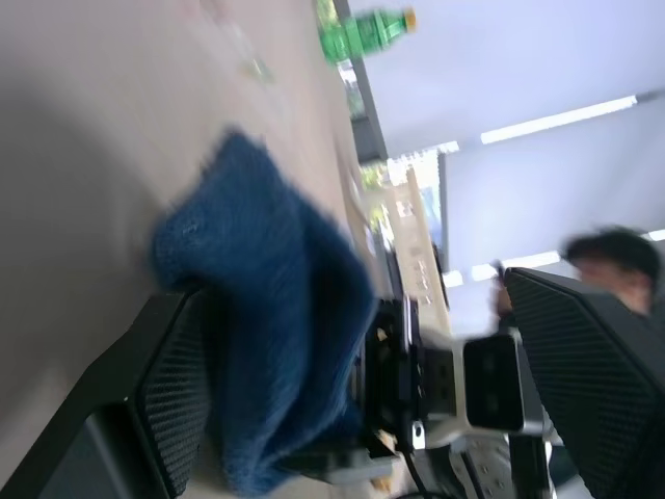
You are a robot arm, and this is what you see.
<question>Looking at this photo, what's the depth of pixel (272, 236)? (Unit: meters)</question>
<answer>0.097 m</answer>
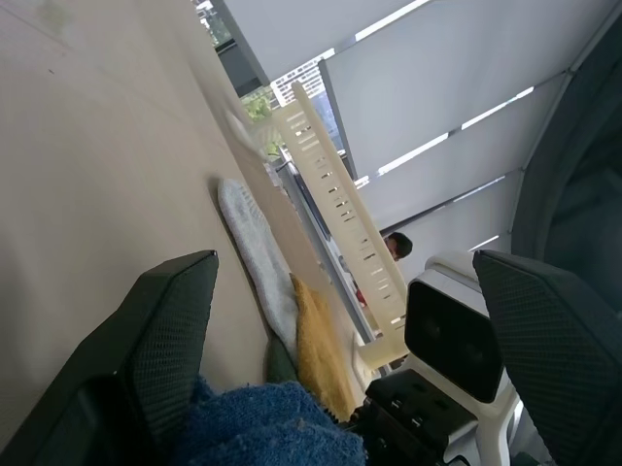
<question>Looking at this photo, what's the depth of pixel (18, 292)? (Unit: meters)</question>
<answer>0.093 m</answer>
